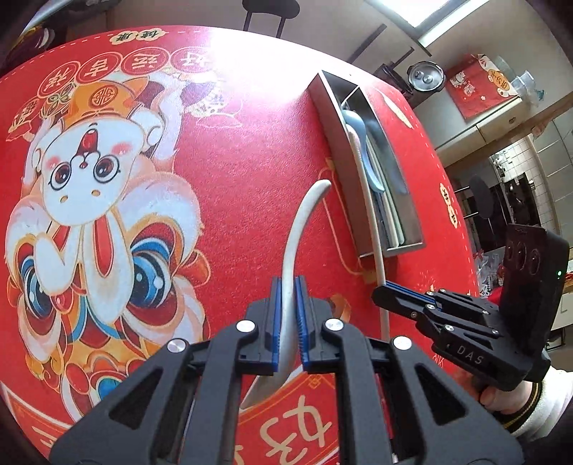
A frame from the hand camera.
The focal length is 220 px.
Check if pixel [181, 214] is closer to camera than pixel [329, 114]. Return a boolean.
Answer: true
Is pixel [456, 144] further back in the scene than pixel [148, 232]? Return a boolean.
Answer: true
Along the viewing direction, how far away is pixel [126, 209]? Give it in inches. Leave out the unit.
Answer: 5.7
How far into the scene is pixel [352, 345], counting from the camera? Give it in inches. Leave out the unit.
Answer: 2.6
